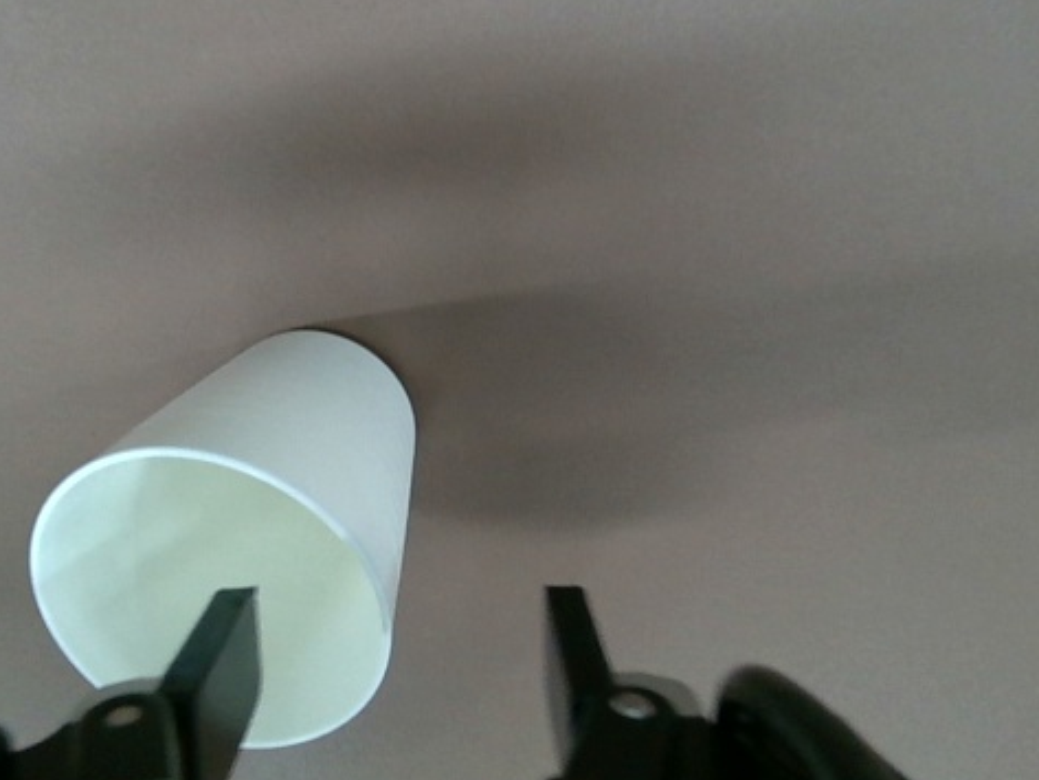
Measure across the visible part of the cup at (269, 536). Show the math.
True span: about 7.3 cm
Endpoints: (42, 507), (401, 554)
Span in pixels = sqrt((401 - 42)^2 + (554 - 507)^2) = 362 px
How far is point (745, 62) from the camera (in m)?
0.195
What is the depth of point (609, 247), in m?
0.216
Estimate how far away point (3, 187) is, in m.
0.235
